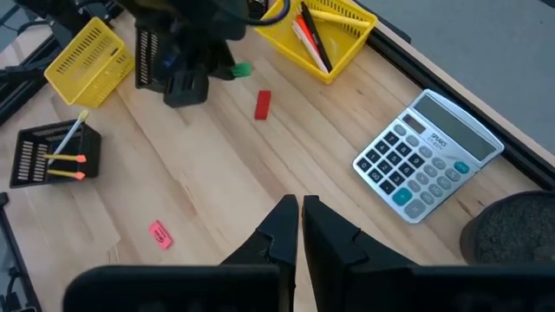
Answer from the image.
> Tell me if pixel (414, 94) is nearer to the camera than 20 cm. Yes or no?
no
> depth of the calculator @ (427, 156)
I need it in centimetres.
Around 36.8 cm.
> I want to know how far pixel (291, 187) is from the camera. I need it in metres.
Approximately 0.428 m.
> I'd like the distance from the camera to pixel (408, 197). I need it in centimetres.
Pixel (408, 197) sits about 36.9 cm away.
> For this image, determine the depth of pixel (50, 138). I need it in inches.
Depth: 21.7 in.
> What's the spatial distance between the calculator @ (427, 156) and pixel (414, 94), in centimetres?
I'd say 10.3 cm.
